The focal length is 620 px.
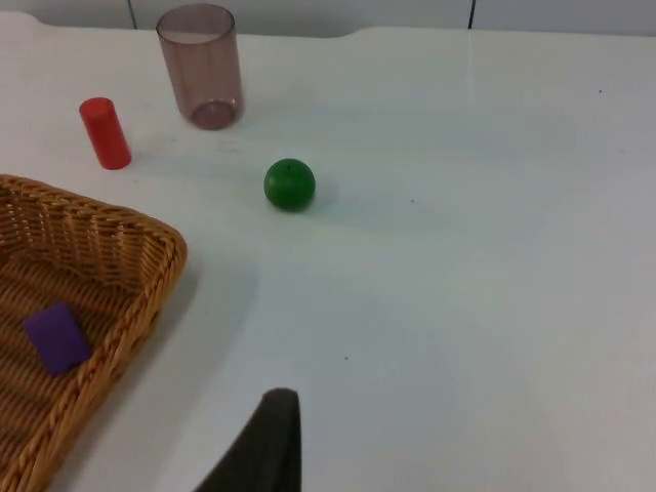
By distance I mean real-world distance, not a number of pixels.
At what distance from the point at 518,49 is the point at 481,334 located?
15.53 inches

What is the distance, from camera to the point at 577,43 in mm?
707

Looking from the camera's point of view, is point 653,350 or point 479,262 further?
point 479,262

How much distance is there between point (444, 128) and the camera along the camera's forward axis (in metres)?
0.612

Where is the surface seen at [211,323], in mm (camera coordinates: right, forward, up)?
(-86, 465, -44)

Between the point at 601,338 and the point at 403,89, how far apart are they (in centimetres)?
33.4

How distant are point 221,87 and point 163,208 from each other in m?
0.130

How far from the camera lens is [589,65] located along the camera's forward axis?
67.7 cm

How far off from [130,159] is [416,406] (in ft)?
1.168

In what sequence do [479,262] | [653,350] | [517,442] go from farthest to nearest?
1. [479,262]
2. [653,350]
3. [517,442]

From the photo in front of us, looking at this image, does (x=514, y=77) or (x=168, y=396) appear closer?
(x=168, y=396)

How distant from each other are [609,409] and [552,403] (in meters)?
0.036

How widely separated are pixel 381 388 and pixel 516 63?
431 mm

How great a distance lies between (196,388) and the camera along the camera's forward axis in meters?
0.430

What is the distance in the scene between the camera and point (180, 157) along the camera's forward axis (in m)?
0.592

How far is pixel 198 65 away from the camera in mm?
557

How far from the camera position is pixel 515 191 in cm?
55.1

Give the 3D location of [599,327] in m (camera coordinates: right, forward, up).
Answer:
(0.197, 0.456, -0.046)

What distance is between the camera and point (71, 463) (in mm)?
398

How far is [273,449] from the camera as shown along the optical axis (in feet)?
0.292

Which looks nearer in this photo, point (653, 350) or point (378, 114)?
point (653, 350)

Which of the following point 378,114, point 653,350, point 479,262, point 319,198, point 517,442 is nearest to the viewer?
point 517,442

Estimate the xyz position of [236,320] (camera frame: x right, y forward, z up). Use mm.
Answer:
(-68, 467, -42)
